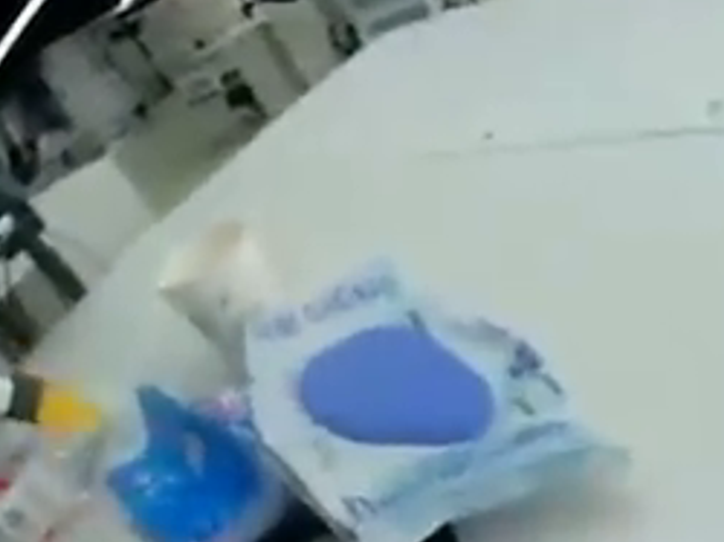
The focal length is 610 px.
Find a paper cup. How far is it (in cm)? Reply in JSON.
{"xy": [215, 279], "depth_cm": 36.3}
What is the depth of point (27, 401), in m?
0.354
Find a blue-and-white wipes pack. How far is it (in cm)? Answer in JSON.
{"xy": [409, 415], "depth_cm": 24.0}
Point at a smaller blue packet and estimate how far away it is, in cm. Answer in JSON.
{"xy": [204, 491], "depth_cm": 30.2}
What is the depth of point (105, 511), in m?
0.383
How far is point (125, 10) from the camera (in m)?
4.187
